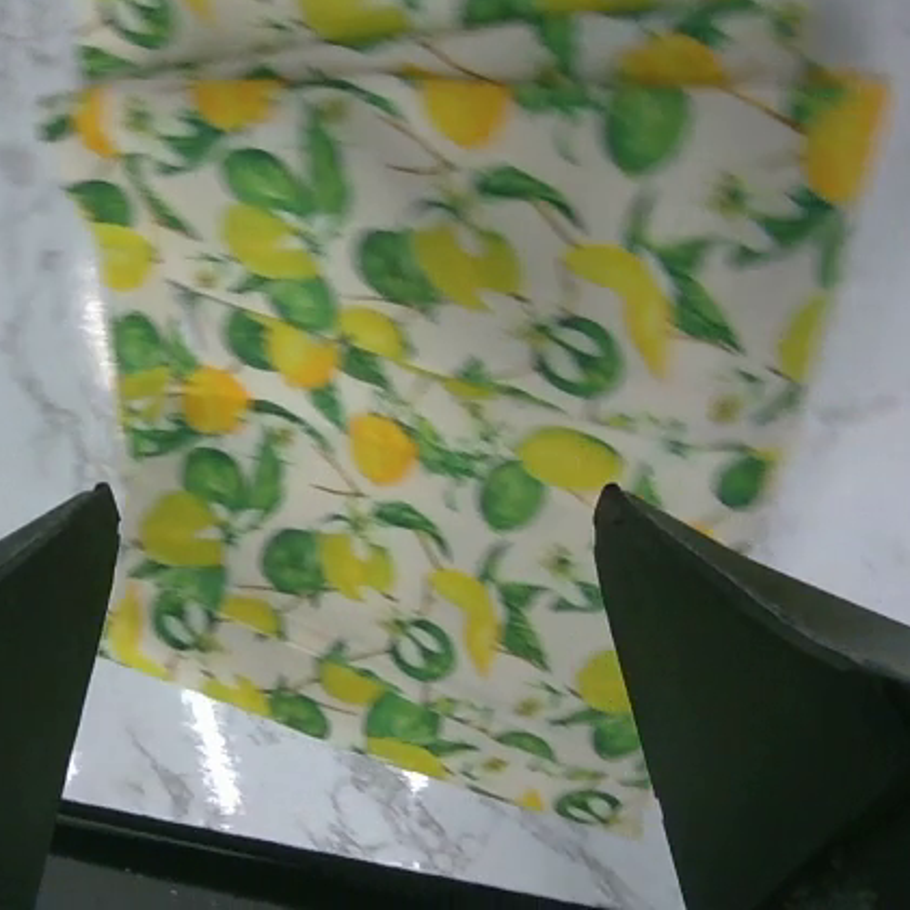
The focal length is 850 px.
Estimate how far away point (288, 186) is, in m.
0.194
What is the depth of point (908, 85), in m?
0.177
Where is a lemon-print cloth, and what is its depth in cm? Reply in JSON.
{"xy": [470, 230], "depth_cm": 18.7}
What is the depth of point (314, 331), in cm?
21.9
